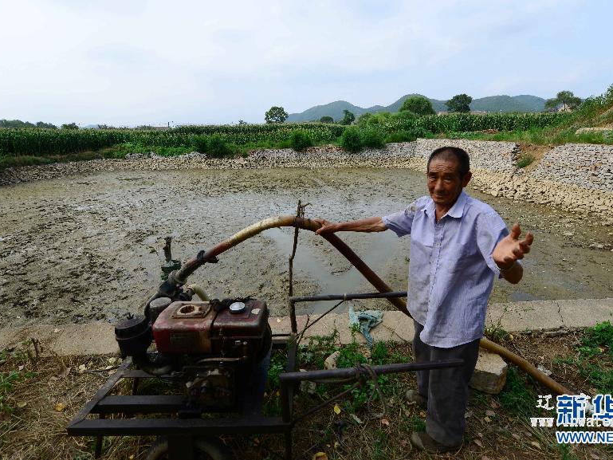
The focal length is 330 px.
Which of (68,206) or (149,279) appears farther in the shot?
(68,206)

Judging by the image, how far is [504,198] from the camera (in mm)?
12886

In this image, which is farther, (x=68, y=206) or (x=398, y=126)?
(x=398, y=126)

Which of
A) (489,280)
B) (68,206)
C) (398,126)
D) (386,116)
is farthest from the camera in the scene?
(386,116)

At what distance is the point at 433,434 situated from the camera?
87.1 inches

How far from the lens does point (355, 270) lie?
21.6 feet

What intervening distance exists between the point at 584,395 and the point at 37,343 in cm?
497

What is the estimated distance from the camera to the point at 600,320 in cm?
339

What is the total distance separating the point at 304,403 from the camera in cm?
268

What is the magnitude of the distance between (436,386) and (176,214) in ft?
34.0

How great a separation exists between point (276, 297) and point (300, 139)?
20.3 metres

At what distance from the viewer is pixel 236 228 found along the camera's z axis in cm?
942

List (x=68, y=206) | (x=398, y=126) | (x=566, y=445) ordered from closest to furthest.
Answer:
(x=566, y=445), (x=68, y=206), (x=398, y=126)

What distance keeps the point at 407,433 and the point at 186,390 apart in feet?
5.29

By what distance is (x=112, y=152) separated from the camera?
24883 mm

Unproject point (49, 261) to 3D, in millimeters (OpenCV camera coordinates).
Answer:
(-5427, 658, 7285)

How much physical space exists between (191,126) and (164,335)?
1812 inches

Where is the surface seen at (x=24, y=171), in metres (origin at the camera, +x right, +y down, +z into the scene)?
(-15.51, -3.26, 19.01)

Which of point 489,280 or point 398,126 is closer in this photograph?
point 489,280

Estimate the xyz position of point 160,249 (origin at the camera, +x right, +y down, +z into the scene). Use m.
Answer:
(-3.37, 0.44, 7.83)

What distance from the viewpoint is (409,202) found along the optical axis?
12368 mm

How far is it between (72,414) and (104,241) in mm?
6578

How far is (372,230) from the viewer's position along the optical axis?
2.49m
